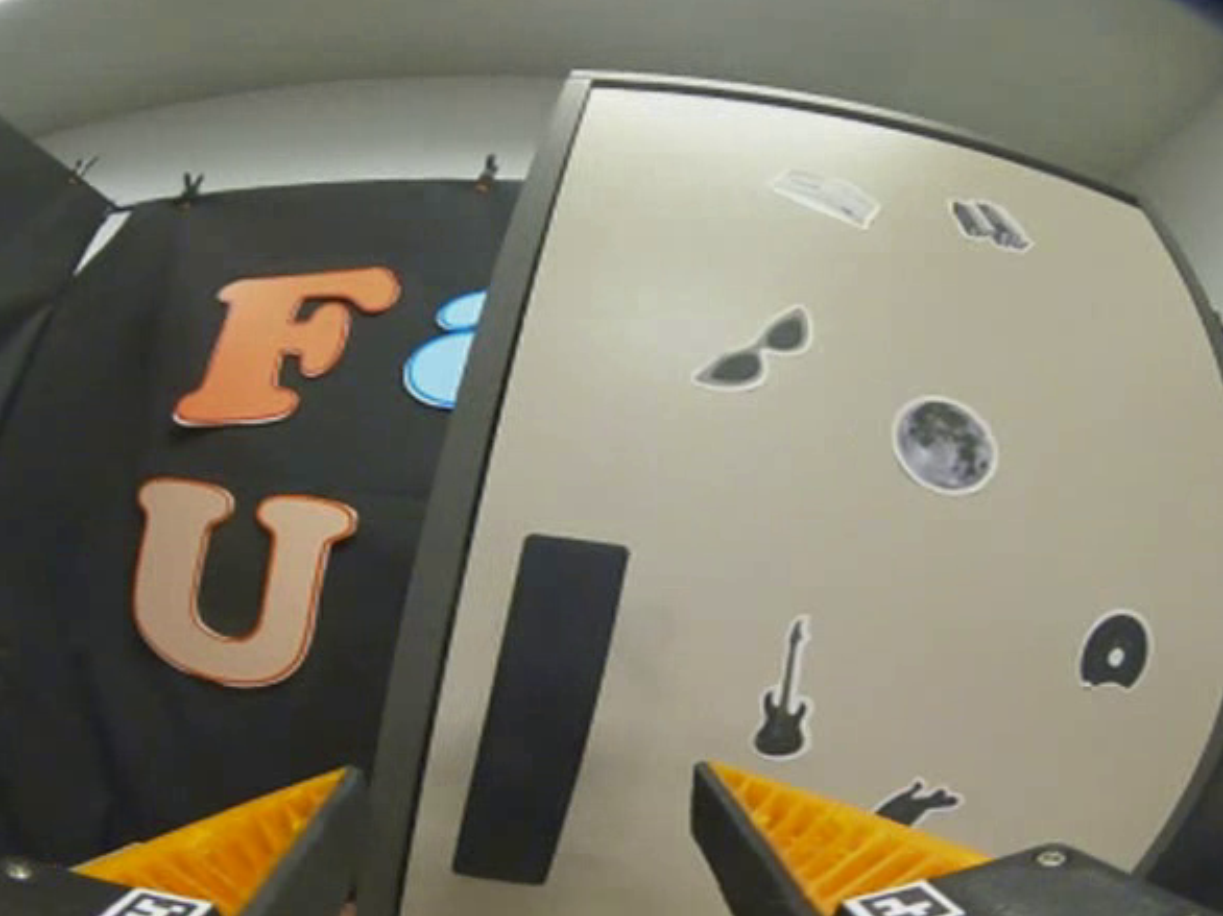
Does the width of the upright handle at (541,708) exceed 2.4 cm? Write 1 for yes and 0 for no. 1
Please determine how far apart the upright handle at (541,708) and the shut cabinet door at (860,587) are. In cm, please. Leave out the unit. 12.5
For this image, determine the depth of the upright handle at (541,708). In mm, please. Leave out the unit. 216
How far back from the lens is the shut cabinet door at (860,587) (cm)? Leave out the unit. 21.7
